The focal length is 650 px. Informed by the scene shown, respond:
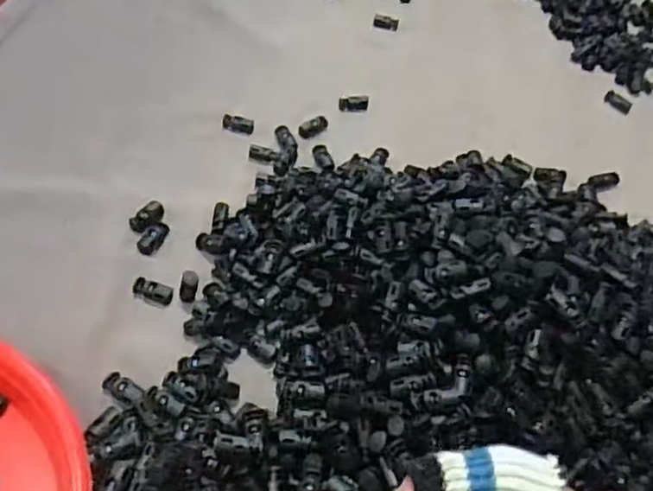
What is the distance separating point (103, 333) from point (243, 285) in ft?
0.327

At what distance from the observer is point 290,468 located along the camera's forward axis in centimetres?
37.0

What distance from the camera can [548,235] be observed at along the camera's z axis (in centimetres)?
45.1

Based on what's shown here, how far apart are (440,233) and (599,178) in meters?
0.217

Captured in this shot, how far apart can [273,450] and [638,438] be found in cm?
22.6

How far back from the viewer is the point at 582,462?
15.35 inches

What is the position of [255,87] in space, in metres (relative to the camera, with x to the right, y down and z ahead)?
(-0.068, -0.151, 0.623)

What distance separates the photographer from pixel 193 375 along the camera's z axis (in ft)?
1.367

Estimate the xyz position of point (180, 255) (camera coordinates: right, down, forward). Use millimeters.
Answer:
(-108, 7, 483)

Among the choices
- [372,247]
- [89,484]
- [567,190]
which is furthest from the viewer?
[567,190]

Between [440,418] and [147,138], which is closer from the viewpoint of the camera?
[440,418]

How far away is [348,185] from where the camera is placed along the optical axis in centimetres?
50.1

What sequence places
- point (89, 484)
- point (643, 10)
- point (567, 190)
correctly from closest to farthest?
point (89, 484) → point (567, 190) → point (643, 10)

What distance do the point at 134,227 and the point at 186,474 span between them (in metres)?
0.203

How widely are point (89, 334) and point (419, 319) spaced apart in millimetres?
221

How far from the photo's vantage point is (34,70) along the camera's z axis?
61.9 centimetres

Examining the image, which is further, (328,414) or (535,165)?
(535,165)

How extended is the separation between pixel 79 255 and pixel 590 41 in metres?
0.570

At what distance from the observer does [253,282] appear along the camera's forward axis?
45.6cm

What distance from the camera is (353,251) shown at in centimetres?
46.1

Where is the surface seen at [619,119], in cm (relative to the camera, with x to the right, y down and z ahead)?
(28.7, -12.3, 63.7)

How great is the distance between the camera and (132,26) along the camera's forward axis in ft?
2.238

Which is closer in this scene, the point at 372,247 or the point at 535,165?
the point at 372,247
